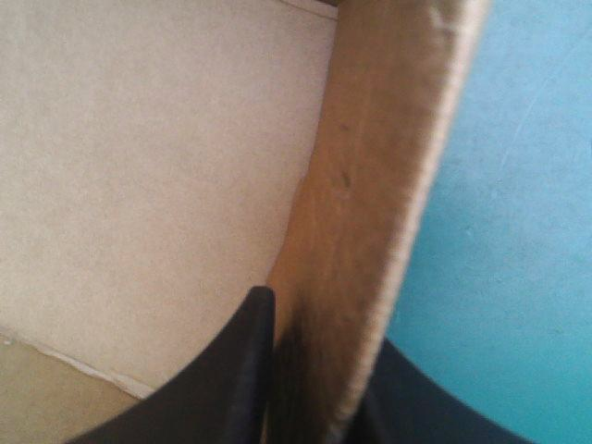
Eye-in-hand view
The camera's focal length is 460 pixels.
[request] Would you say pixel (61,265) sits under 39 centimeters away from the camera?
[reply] yes
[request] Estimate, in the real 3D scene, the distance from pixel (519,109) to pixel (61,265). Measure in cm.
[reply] 18.1 centimeters
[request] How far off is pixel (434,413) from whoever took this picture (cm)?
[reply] 6.7 centimeters
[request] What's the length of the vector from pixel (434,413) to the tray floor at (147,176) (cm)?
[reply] 13.5 centimeters
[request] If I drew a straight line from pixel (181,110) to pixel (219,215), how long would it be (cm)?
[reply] 4.1 centimeters
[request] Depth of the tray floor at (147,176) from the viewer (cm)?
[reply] 17.2 centimeters
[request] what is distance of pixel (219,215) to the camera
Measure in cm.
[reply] 17.1 centimeters
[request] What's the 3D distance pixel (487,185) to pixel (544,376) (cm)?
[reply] 7.5 centimeters
